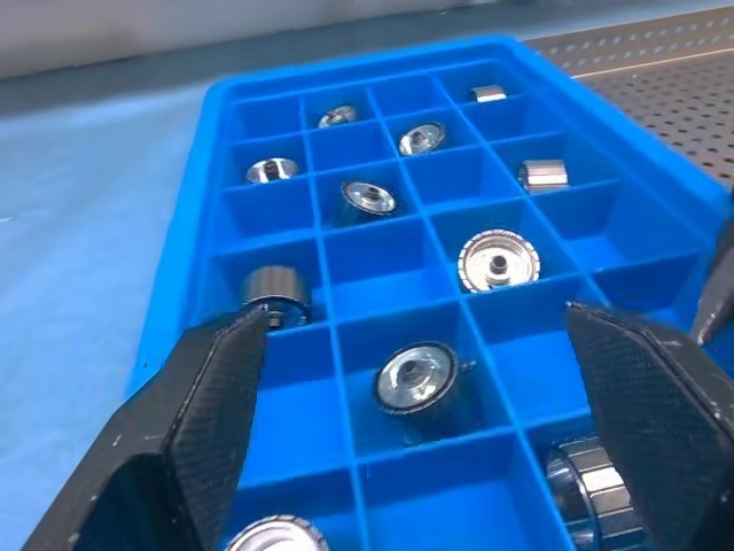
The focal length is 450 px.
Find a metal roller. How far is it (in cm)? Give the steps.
Pixel: (273, 289)
Edge pixels: (242, 303), (310, 291)
Apparent span = sqrt((310 - 242)**2 + (303 - 291)**2) = 69 px
Actual span ~ 3.1 cm
Distance = focal length * actual span / apparent span = 450 * 3.1 / 69 = 20.2 cm
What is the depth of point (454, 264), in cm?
23.3
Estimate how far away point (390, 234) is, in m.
0.228
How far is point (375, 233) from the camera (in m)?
0.227
